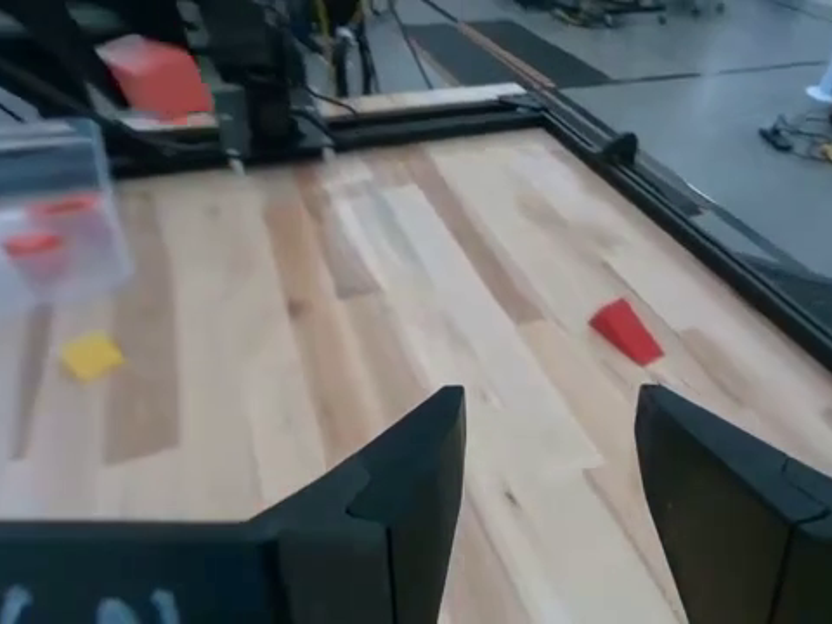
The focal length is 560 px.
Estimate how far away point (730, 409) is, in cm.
43.2
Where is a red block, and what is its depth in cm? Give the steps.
Location: (617, 323)
Edge pixels: (603, 308), (655, 360)
Span in pixels = √((655 - 603)² + (360 - 308)²) = 74 px
True span ≈ 6.0 cm
Depth = focal length × true span / span in pixels = 560 × 6.0 / 74 = 45.4 cm
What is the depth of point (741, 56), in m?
4.264
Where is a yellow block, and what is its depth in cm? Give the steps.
Location: (89, 354)
Edge pixels: (81, 336), (101, 375)
Span in pixels = √((101 - 81)² + (375 - 336)²) = 44 px
True span ≈ 3.3 cm
Depth = focal length × true span / span in pixels = 560 × 3.3 / 44 = 42.0 cm
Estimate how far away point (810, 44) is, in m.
4.586
